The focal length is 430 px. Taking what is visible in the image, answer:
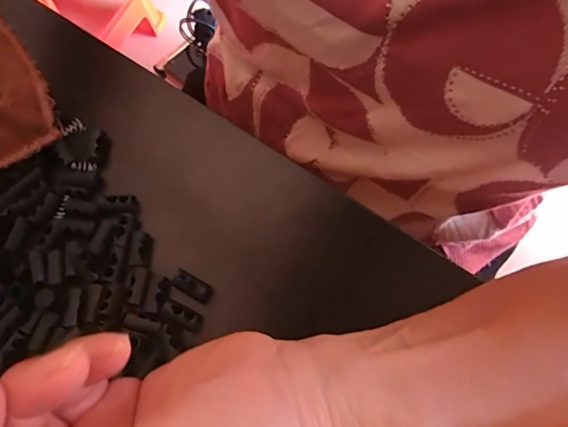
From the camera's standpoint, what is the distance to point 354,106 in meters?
0.272

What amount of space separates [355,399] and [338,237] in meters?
0.297

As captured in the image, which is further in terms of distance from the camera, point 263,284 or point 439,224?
point 263,284

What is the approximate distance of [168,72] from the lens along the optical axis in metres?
0.817

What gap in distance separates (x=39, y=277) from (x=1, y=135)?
0.087 metres

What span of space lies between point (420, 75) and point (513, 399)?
14.5cm

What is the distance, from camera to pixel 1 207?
226 mm

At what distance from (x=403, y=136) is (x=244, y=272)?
222mm

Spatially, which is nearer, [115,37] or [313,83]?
[313,83]

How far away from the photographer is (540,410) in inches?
5.71

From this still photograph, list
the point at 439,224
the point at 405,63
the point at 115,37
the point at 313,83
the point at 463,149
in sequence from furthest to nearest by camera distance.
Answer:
the point at 115,37, the point at 439,224, the point at 313,83, the point at 463,149, the point at 405,63

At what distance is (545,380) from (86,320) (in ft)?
0.616

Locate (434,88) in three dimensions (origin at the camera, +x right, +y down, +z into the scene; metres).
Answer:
(0.074, -0.063, 0.217)

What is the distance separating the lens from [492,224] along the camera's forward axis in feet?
1.083

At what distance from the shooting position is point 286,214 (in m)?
0.438

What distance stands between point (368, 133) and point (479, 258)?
0.186 meters

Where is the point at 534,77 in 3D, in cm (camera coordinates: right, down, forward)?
(10.7, -5.9, 18.8)

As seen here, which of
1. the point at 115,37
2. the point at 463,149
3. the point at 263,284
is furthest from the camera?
the point at 115,37

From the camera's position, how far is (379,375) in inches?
5.40

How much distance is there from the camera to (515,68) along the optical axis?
18.9 centimetres

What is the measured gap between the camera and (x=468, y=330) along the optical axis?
6.30 inches

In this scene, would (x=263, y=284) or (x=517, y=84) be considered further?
(x=263, y=284)

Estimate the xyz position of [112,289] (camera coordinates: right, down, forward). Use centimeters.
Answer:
(-8.4, 3.6, 21.1)
